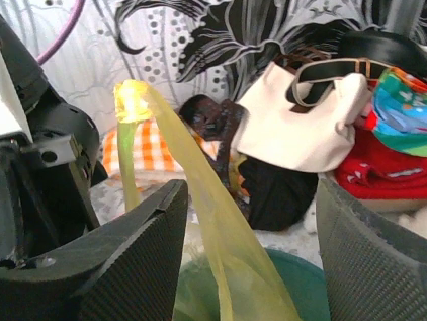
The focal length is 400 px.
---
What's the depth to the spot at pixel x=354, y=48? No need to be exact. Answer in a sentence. From the viewpoint of this photo, the spot at pixel x=354, y=48 is 75 cm away.
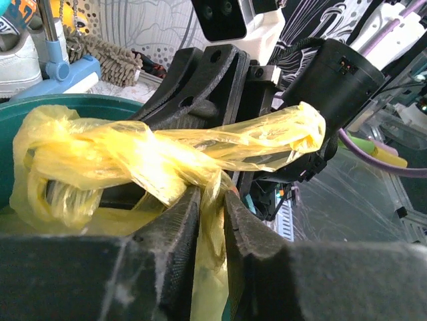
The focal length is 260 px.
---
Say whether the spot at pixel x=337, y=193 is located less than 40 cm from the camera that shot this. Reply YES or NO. NO
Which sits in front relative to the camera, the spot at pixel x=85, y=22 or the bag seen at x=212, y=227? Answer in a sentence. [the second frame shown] Looking at the spot at pixel x=85, y=22 and the bag seen at x=212, y=227, what sits nearer the lens is the bag seen at x=212, y=227.
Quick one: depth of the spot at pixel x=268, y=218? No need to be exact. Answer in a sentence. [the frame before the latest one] Relative to the camera, the spot at pixel x=268, y=218 sits at a depth of 77 cm.
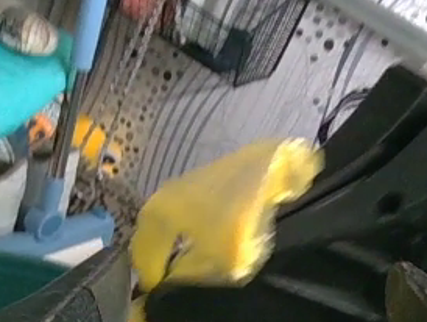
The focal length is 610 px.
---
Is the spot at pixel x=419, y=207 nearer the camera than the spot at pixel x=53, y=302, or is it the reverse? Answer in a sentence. Weighing the spot at pixel x=419, y=207 against the spot at pixel x=53, y=302 for camera distance, the nearer is the spot at pixel x=53, y=302.
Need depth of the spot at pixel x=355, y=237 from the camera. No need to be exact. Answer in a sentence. By my estimate, the spot at pixel x=355, y=237 is 19 cm from the camera.
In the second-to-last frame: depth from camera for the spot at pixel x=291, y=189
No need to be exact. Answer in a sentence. The estimated depth of the spot at pixel x=291, y=189 from the camera is 65 cm.
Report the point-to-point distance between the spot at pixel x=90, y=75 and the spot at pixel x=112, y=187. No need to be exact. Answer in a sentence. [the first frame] The actual distance between the spot at pixel x=90, y=75 and the spot at pixel x=112, y=187 is close to 24 cm.
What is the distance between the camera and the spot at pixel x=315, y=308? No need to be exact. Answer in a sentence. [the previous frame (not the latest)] Measured from the camera, the spot at pixel x=315, y=308 is 3 cm away.
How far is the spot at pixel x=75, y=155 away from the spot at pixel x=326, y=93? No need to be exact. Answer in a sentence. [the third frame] Between the spot at pixel x=75, y=155 and the spot at pixel x=326, y=93, the distance is 35 cm.
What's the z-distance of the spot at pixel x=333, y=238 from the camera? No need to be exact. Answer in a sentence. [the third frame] From the lens, the spot at pixel x=333, y=238 is about 18 cm away.
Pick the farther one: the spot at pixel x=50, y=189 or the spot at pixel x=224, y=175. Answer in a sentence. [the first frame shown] Of the two, the spot at pixel x=50, y=189 and the spot at pixel x=224, y=175, the farther is the spot at pixel x=224, y=175.
